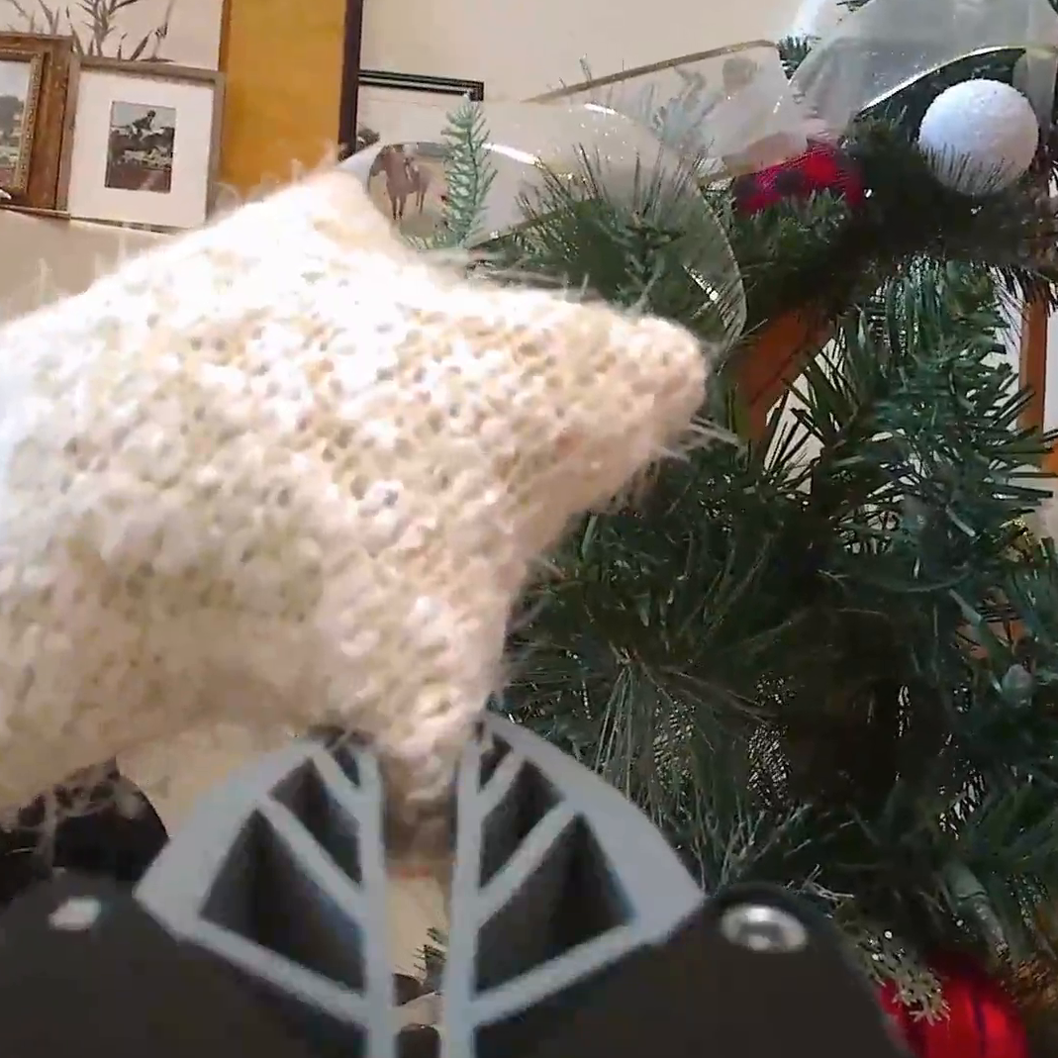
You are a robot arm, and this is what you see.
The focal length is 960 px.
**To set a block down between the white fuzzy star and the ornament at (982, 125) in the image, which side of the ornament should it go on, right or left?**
Left.

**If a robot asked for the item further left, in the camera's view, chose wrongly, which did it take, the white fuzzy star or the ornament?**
The ornament.

